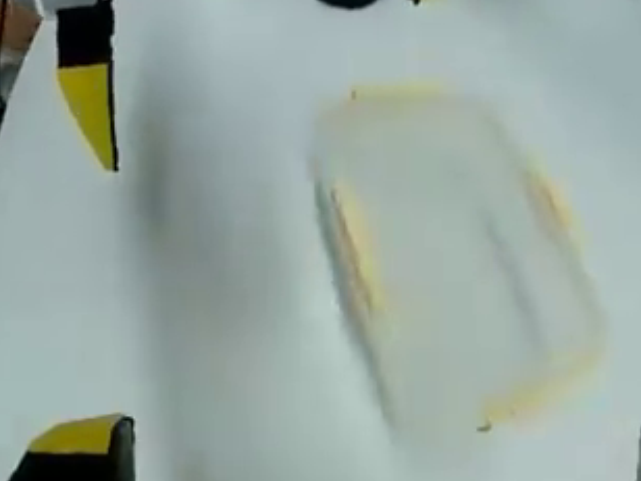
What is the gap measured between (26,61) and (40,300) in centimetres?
26.2

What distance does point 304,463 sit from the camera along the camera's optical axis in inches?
8.22

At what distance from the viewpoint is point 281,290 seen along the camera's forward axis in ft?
0.833

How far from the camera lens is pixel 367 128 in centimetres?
31.8

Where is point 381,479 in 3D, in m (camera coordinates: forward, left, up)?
(0.206, -0.028, -0.127)

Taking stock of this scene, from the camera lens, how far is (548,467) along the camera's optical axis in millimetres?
208

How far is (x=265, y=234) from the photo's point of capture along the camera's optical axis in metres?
0.270

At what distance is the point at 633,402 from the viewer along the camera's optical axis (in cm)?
22.5

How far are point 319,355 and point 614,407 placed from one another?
0.195 m

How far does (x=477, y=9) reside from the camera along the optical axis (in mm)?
422

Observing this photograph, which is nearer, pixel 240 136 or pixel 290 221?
pixel 290 221

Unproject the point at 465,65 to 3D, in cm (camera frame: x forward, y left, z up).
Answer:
(36.6, -13.1, 16.2)

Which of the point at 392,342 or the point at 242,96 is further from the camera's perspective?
the point at 242,96

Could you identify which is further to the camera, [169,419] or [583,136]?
[583,136]

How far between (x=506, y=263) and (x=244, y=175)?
18.5cm

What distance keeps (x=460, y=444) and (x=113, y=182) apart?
27.6cm

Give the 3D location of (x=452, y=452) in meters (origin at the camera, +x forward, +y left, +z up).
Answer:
(0.213, -0.069, -0.118)

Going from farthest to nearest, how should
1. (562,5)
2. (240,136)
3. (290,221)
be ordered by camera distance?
(562,5) > (240,136) > (290,221)

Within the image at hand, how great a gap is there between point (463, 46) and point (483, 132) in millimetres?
116

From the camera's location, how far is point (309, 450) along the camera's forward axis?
212 mm

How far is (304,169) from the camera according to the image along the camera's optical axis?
0.296 meters

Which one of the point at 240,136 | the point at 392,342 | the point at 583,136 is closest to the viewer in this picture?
the point at 392,342

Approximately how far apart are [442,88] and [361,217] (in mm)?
153
